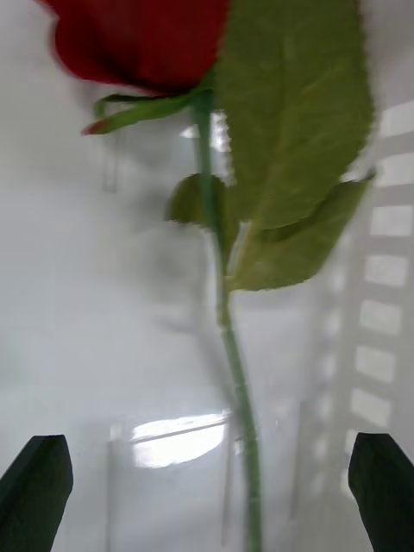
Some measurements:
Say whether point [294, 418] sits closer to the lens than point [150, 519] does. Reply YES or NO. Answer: NO.
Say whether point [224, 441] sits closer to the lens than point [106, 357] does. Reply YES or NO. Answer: NO.
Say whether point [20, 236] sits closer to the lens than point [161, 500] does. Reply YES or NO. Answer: YES.
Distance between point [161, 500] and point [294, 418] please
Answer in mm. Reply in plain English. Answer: The straight-line distance between point [161, 500] and point [294, 418] is 82 mm.
